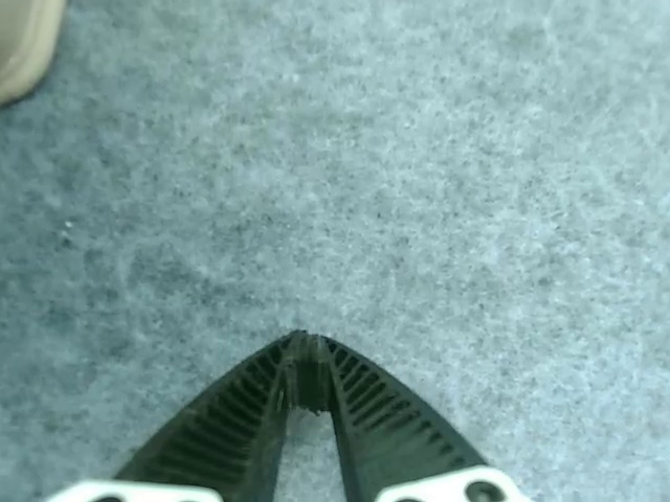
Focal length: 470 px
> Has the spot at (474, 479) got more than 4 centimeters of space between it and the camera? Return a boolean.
true
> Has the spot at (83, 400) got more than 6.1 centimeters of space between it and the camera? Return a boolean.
true
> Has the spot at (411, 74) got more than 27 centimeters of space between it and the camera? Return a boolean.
false
